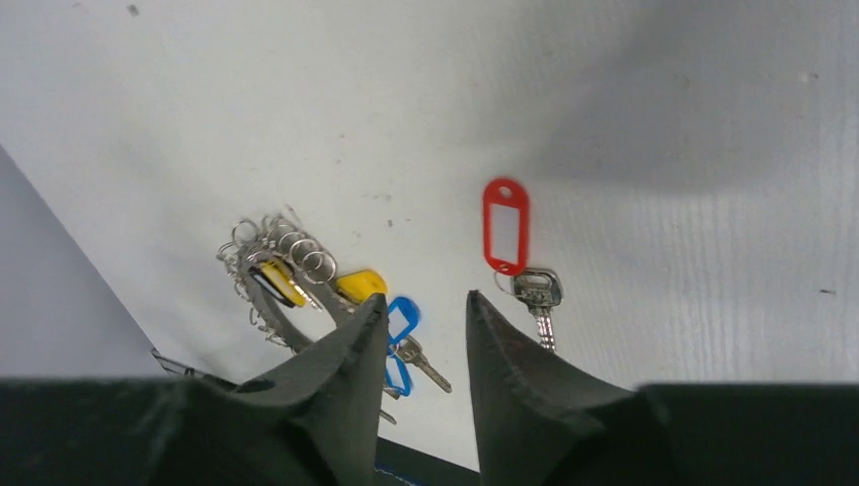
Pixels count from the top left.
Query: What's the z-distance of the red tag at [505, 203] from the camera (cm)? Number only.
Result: 18.9
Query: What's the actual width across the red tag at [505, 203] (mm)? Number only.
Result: 21
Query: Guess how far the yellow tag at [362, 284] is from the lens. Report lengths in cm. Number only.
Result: 28.2
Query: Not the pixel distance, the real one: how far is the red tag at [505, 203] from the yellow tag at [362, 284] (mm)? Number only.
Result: 128
